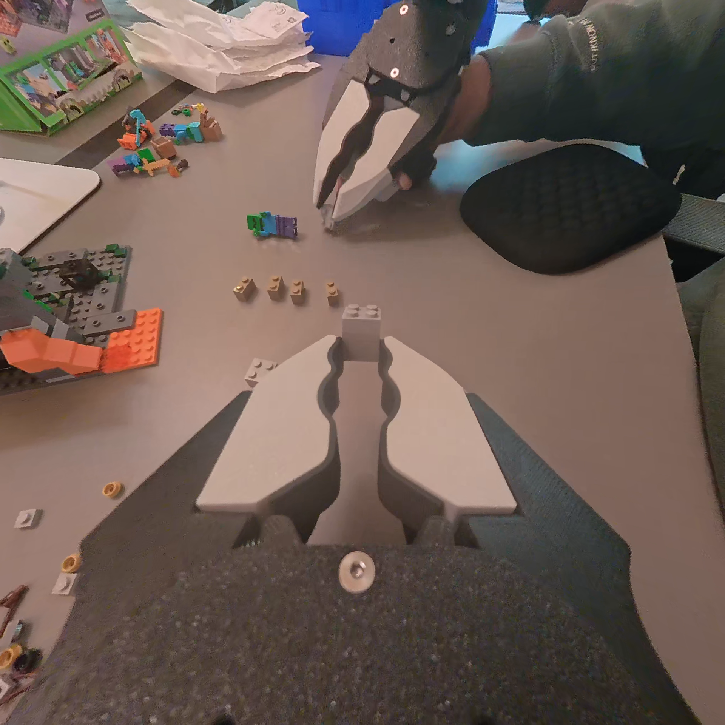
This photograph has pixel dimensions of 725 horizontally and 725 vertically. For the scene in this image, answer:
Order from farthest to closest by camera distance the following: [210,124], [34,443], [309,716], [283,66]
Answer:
[283,66] > [210,124] > [34,443] > [309,716]

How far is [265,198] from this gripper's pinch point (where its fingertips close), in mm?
238

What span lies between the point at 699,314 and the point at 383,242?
0.804 ft

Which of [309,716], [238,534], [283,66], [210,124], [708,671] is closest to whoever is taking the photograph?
[309,716]

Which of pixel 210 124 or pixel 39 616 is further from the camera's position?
pixel 210 124

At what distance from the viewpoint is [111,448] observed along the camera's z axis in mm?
178

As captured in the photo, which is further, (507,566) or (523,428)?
(523,428)

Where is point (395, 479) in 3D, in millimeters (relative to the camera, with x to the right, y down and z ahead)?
(7, 27, 69)

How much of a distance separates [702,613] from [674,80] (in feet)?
1.189

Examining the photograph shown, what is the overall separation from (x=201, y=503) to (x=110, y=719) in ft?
0.097

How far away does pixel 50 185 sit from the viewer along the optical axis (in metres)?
0.306

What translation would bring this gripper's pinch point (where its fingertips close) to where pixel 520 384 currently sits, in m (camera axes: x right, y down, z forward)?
(0.103, 0.023, 0.052)

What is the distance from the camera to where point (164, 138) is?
0.327 meters

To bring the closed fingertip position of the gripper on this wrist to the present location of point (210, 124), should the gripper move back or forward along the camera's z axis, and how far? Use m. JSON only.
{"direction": "forward", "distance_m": 0.205}

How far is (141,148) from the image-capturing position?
0.351 meters

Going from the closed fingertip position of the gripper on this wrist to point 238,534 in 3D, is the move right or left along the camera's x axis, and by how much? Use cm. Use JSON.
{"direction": "left", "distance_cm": 2.2}

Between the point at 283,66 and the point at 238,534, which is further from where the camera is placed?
the point at 283,66

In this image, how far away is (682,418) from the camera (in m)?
0.182

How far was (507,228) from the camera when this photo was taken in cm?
24.6

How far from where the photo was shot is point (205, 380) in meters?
0.200

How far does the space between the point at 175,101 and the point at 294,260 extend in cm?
36.6

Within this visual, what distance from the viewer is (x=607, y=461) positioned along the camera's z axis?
171 mm

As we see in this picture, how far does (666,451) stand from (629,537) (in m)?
0.058

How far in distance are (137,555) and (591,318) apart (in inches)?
10.77

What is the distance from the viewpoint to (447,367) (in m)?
0.203

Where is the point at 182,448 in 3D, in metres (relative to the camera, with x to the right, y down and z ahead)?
(-0.044, 0.021, 0.074)

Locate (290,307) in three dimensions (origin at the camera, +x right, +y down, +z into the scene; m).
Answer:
(-0.055, -0.042, 0.230)
